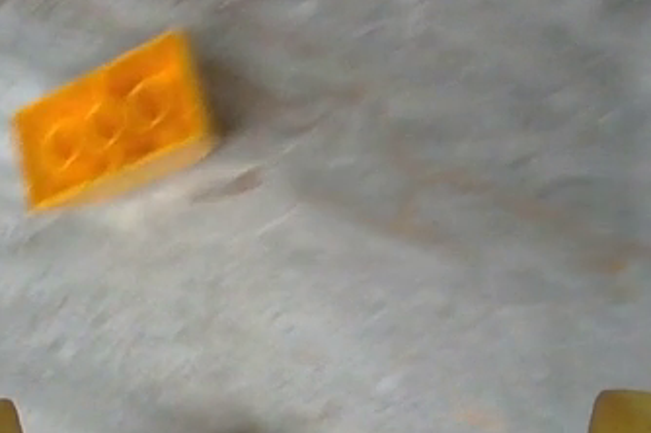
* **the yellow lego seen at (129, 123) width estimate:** 3.4cm
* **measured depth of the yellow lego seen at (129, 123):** 21.2cm
